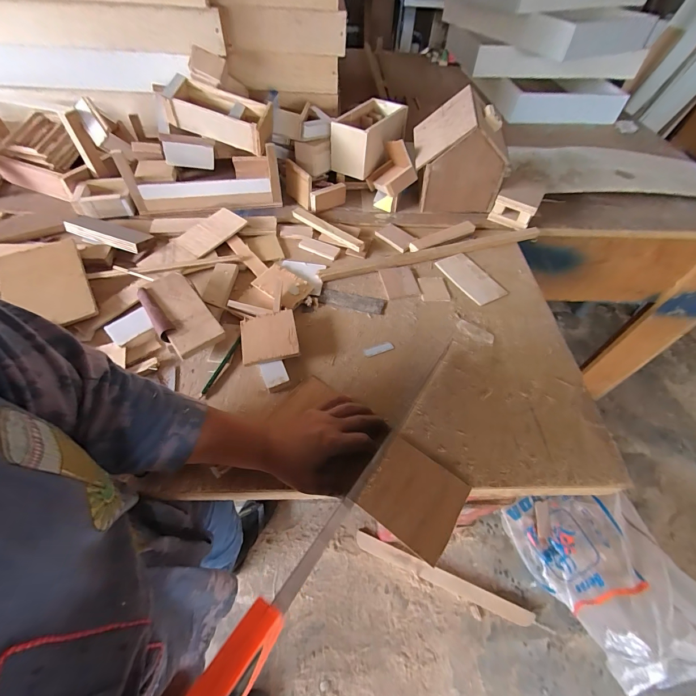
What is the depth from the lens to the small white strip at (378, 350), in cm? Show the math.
Edge pixels: (363, 354), (393, 345)
Physical span across the line of sight ≈ 4.9 cm
Span in pixels = sqrt((393 - 363)^2 + (354 - 345)^2) = 31 px
Focal length ≈ 330 px
Distance from the camera = focal length * physical span / span in pixels = 330 * 4.9 / 31 = 52.2 cm
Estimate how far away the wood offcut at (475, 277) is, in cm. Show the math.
Edge pixels: (446, 257), (494, 300)
Physical span across the line of sight ≈ 12.2 cm
Span in pixels = sqrt((494 - 446)^2 + (300 - 257)^2) = 64 px
Distance from the camera = focal length * physical span / span in pixels = 330 * 12.2 / 64 = 62.9 cm
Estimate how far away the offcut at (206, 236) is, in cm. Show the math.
Edge pixels: (184, 252), (236, 214)
Physical span across the line of sight ≈ 12.4 cm
Span in pixels = sqrt((236 - 184)^2 + (252 - 214)^2) = 64 px
Distance from the camera = focal length * physical span / span in pixels = 330 * 12.4 / 64 = 63.9 cm
